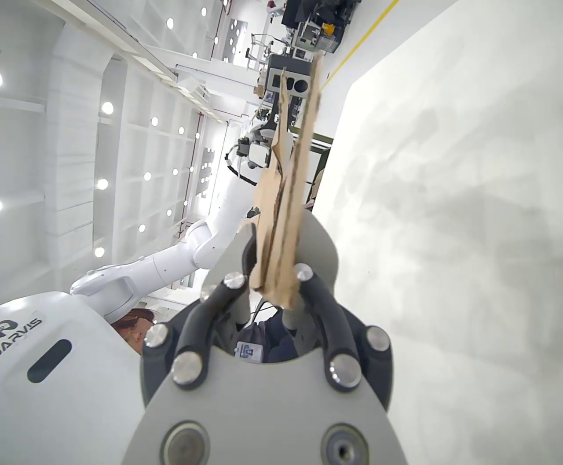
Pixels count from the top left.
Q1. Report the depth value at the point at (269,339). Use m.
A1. About 0.850 metres

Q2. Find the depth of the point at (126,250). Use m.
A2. About 5.527 metres

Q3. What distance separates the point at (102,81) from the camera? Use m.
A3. About 3.777 metres

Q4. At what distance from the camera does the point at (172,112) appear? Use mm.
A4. About 5779 millimetres

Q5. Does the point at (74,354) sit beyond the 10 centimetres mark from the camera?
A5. Yes

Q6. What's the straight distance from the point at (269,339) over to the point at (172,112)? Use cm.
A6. About 679.1 centimetres

